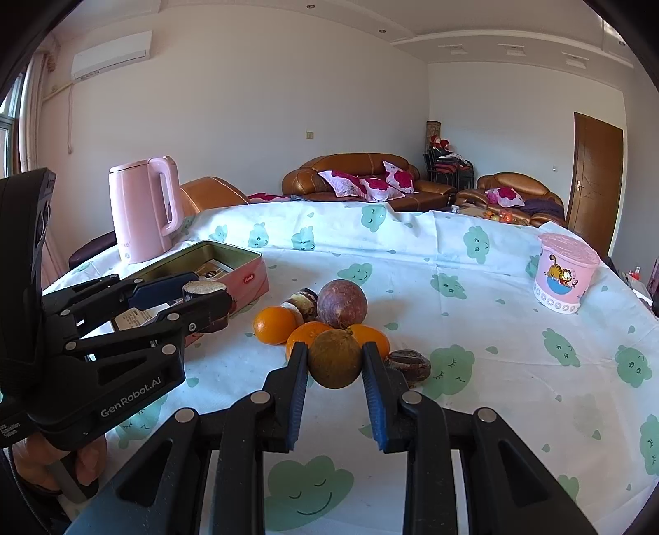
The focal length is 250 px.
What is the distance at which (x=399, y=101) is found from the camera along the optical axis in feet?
9.88

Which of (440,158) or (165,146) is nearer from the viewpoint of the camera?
(165,146)

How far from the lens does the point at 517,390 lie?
0.517 feet

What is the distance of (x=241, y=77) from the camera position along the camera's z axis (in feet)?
5.65

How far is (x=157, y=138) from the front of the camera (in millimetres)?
1525

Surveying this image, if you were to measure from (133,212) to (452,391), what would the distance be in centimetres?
59.3

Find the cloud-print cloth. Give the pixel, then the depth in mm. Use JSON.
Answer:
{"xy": [494, 371], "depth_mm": 180}

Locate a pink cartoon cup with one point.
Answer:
(562,274)

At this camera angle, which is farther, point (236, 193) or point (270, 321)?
point (236, 193)

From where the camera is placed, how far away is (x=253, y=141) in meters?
2.11

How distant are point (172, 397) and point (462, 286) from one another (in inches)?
13.65

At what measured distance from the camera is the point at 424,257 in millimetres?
366

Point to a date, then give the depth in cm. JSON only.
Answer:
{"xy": [408, 364], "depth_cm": 16.6}

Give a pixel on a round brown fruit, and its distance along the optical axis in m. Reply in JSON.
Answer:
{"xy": [335, 360], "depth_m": 0.107}

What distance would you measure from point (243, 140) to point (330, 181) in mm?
965

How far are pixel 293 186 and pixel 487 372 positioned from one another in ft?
8.07

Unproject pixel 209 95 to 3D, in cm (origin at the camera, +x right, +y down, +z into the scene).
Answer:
(-113.3, -172.6, 163.4)

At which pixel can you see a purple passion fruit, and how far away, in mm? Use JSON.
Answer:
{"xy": [342, 303], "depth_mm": 218}

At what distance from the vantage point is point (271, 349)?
223 mm

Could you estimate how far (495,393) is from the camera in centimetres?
16.0

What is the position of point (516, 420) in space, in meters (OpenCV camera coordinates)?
(0.141, 0.105, 0.134)

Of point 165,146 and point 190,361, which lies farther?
point 165,146
